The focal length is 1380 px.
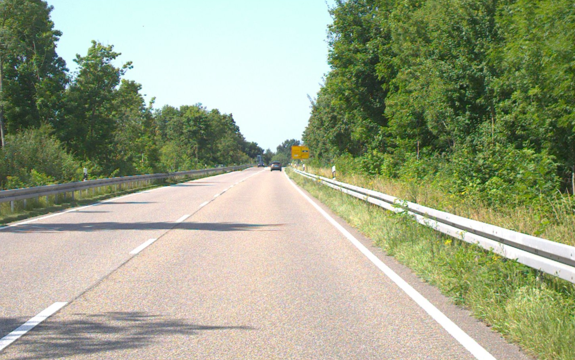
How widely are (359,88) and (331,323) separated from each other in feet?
202

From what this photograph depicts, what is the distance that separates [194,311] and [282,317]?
100cm

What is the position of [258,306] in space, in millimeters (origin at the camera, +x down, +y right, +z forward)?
(1308, -304, 14417)

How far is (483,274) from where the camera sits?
45.9 ft

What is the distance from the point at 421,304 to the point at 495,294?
1.22m

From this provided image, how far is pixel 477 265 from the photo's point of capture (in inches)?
611

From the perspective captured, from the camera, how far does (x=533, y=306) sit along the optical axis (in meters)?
11.7

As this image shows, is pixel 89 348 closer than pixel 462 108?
Yes

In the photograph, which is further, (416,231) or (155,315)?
(416,231)

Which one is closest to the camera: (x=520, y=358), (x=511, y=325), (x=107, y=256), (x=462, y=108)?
(x=520, y=358)

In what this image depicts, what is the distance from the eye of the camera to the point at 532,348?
432 inches

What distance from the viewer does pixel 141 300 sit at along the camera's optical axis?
14913mm

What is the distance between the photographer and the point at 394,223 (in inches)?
1053

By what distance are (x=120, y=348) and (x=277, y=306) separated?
136 inches

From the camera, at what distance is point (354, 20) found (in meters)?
77.2

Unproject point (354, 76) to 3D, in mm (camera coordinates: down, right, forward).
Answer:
(-5546, 3625, 74534)

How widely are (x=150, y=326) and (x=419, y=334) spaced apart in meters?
2.47

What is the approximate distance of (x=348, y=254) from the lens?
73.6ft

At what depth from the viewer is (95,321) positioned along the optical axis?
1295 centimetres

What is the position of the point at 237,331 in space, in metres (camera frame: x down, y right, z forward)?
(1.35, -0.44, 12.33)

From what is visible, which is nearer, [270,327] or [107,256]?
[270,327]

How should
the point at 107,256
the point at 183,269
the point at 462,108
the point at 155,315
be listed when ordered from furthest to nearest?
1. the point at 462,108
2. the point at 107,256
3. the point at 183,269
4. the point at 155,315

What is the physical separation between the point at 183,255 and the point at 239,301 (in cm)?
690
